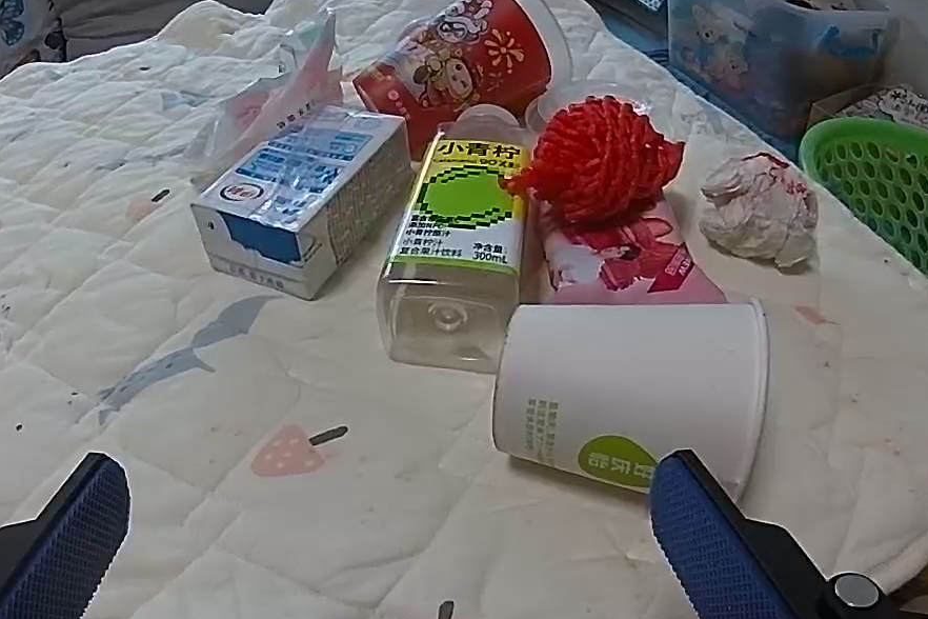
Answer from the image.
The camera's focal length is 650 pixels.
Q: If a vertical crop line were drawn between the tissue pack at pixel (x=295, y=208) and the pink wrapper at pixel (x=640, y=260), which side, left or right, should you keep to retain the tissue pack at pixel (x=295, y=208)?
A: left
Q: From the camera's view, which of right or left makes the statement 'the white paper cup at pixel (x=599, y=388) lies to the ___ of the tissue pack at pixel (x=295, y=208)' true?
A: right
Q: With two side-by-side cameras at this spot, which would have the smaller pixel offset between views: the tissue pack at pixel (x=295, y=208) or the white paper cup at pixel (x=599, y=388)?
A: the tissue pack
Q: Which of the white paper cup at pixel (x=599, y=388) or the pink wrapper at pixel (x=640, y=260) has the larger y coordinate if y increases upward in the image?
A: the pink wrapper
